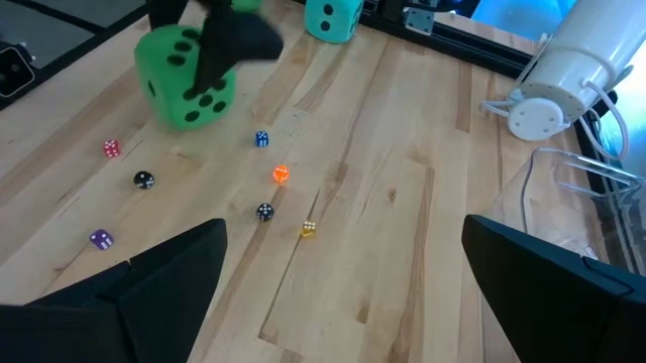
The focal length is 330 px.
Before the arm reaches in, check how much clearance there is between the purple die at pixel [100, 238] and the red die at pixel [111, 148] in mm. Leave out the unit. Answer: 92
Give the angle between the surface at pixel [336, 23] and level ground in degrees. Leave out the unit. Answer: 89
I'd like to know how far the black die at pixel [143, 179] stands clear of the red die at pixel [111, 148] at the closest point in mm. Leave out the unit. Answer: 42
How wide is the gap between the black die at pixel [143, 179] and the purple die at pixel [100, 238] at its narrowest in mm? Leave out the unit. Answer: 55
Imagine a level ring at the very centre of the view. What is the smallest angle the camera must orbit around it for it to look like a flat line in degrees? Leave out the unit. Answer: 53
